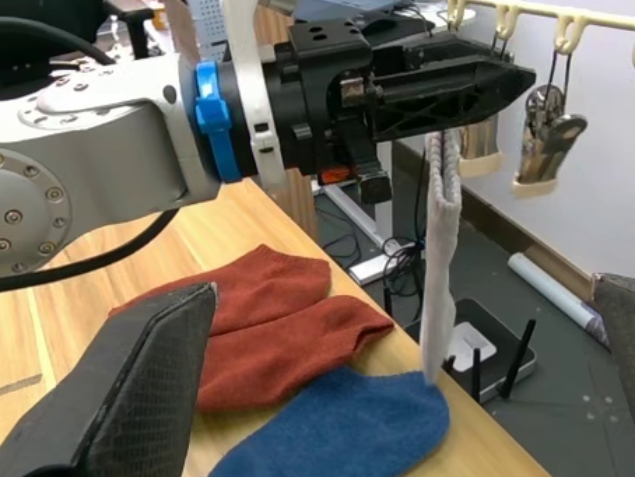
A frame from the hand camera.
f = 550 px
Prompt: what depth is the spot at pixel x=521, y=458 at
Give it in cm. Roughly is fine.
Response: The spot at pixel x=521, y=458 sits about 35 cm away.

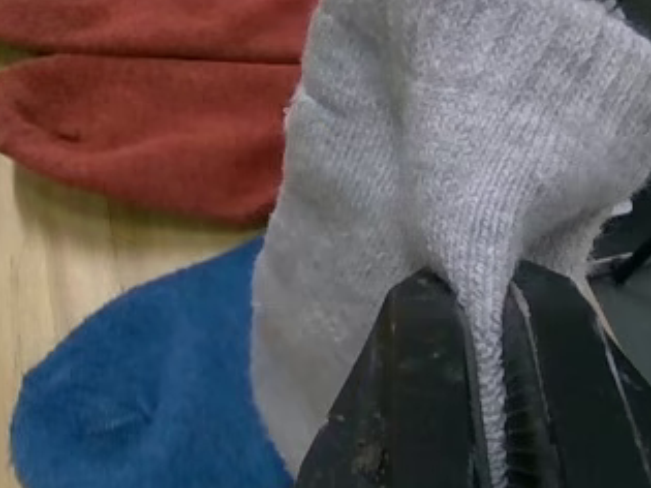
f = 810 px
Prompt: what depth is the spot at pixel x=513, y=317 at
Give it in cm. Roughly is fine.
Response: The spot at pixel x=513, y=317 sits about 8 cm away.

